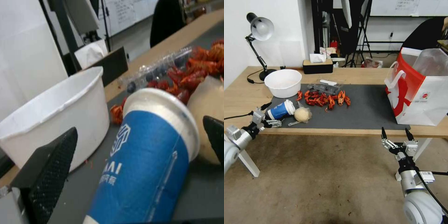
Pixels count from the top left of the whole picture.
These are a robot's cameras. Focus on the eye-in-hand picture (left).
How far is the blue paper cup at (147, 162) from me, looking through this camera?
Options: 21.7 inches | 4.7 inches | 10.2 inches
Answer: 4.7 inches
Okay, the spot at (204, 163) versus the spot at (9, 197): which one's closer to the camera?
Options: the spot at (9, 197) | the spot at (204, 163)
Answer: the spot at (9, 197)
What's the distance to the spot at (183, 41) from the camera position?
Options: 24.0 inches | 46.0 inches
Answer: 24.0 inches
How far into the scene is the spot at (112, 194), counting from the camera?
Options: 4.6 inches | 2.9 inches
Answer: 4.6 inches
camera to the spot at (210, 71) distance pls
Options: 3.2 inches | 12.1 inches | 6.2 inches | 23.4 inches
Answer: 12.1 inches
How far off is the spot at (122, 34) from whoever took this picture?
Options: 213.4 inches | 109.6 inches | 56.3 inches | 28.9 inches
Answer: 109.6 inches
